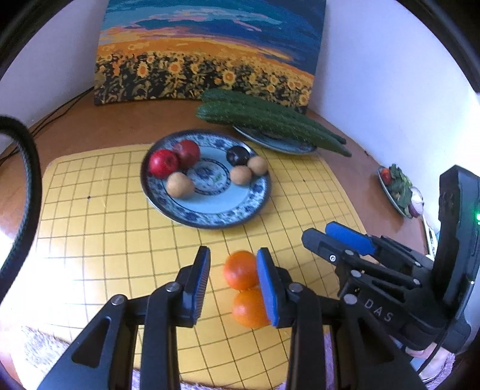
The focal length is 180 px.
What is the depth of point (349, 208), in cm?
25.7
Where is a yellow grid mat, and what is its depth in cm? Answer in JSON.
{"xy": [105, 210], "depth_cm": 15.5}
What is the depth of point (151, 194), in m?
0.165
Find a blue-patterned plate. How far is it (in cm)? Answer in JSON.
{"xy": [209, 210], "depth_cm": 18.4}
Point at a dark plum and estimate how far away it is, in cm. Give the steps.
Location: (237, 154)
Endpoints: (226, 150), (248, 161)
Size in the image = √((248 − 226)² + (161 − 150)²) = 25 px
Actual size ≈ 2.8 cm
Depth = focal length × actual size ÷ size in the image = 180 × 2.8 ÷ 25 = 20.2 cm
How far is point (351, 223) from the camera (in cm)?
23.9
